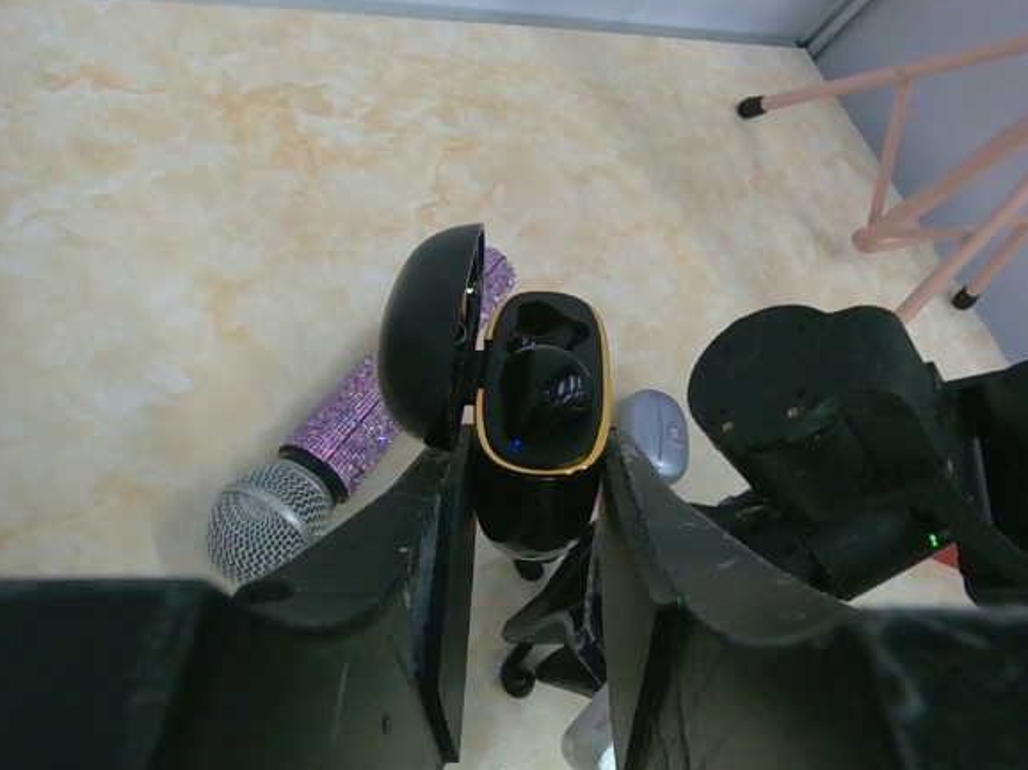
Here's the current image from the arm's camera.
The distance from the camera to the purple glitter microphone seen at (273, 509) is 32.2 centimeters.
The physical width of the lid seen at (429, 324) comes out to 1.5 centimeters.
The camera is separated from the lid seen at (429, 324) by 12.0 centimeters.
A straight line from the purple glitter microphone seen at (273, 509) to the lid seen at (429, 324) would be 23.4 centimeters long.
